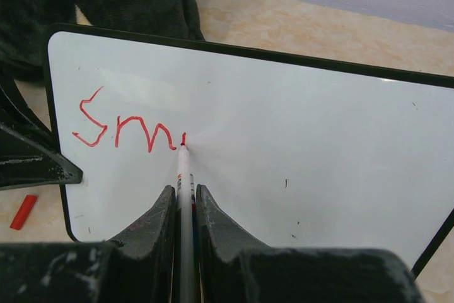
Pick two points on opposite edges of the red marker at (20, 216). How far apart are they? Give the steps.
Physical size ≈ 4.2 cm
Endpoints: (14, 228), (33, 195)
Size in the image = sqrt((33 - 14)^2 + (228 - 195)^2) = 38 px
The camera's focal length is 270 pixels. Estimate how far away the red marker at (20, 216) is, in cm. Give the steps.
Depth = focal length * physical size / size in the image = 270 * 4.2 / 38 = 29.8 cm
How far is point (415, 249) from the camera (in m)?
0.191
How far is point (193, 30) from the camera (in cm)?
37.9
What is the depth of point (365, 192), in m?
0.183
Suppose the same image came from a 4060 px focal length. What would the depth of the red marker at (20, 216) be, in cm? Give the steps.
Depth = focal length * physical size / size in the image = 4060 * 4.2 / 38 = 448.7 cm
